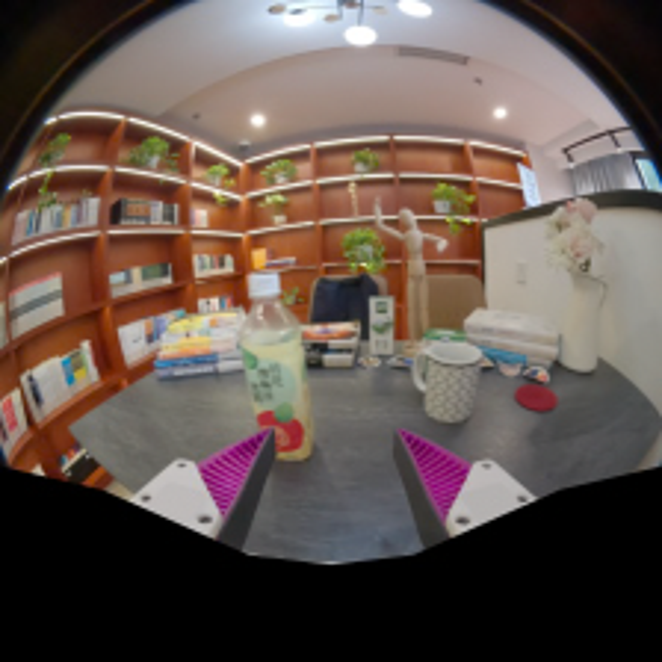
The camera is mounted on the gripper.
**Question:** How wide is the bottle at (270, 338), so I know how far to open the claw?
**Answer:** Maybe 6.0 cm.

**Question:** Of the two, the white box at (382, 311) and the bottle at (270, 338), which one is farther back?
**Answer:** It's the white box.

